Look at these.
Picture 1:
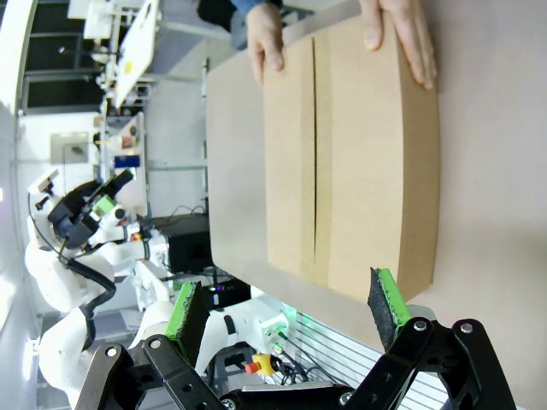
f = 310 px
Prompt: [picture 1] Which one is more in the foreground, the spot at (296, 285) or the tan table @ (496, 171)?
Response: Pretty sure it's the tan table @ (496, 171).

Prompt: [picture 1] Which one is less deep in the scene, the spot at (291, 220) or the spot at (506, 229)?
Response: It looks like the spot at (506, 229) is nearer.

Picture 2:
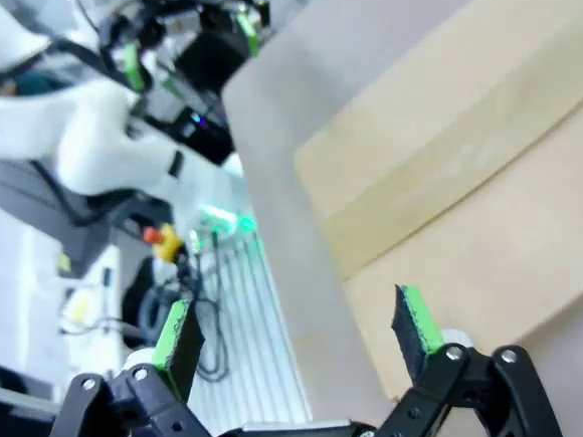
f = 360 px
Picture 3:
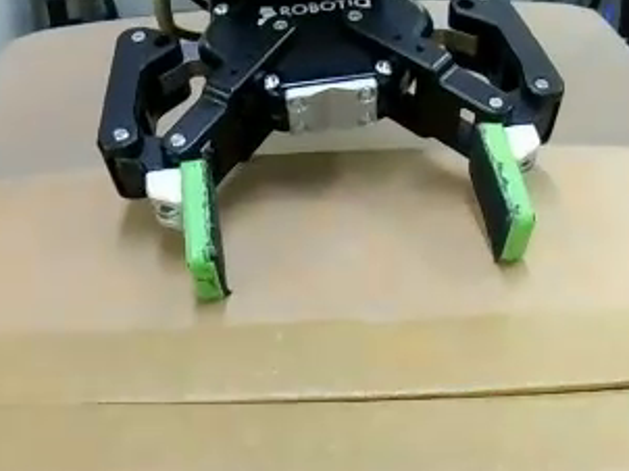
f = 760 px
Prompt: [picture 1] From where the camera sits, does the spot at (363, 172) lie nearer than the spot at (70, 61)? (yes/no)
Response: yes

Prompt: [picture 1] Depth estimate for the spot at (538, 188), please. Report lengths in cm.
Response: The spot at (538, 188) sits about 25.8 centimeters away.

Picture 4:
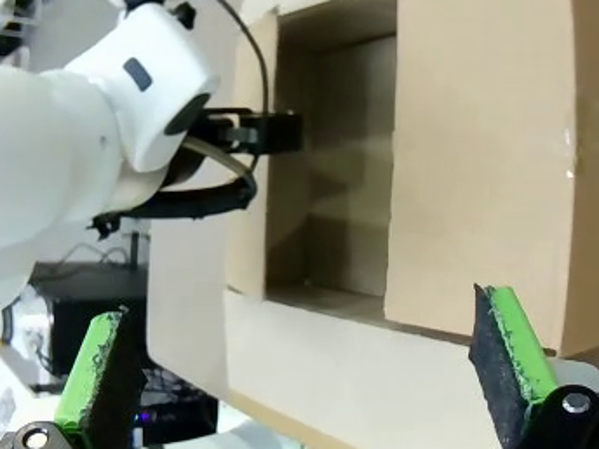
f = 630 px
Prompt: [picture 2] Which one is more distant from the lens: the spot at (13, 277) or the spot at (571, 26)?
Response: The more distant is the spot at (13, 277).

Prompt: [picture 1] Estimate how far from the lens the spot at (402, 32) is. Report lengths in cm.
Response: About 27.8 centimeters.

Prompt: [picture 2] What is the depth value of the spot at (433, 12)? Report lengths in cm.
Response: Depth: 44.1 centimeters.

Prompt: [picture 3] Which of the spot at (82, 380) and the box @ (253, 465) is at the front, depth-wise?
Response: The box @ (253, 465), it seems.

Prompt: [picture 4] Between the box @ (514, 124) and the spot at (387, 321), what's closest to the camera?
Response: The box @ (514, 124) is closer to the camera.

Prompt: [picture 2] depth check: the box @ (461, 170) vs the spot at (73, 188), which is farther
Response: The more distant is the spot at (73, 188).

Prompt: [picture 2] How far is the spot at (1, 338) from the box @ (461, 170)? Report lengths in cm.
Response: They're about 101.5 centimeters apart.

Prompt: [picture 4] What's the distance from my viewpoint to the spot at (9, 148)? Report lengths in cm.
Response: It's 26.4 centimeters away.

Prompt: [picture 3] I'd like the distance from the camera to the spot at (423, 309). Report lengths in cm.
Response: Depth: 21.0 centimeters.

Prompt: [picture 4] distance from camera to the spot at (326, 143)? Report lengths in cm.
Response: I'd say 64.7 centimeters.

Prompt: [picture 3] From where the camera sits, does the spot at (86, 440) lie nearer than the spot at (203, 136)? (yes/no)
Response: yes

